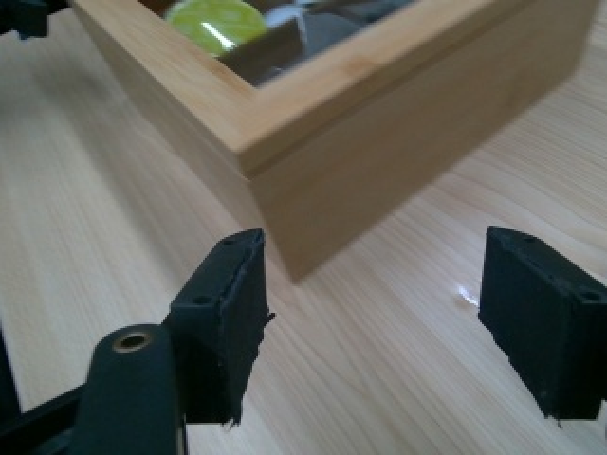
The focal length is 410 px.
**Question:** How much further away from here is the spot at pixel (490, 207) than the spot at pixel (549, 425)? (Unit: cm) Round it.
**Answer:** 6

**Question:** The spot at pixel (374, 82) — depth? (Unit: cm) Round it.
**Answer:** 15

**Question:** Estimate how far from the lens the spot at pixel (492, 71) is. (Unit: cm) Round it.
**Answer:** 19

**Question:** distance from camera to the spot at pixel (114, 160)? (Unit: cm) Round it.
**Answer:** 29

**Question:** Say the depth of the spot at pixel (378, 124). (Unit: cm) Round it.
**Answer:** 16

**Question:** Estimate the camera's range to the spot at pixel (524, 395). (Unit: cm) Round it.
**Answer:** 15

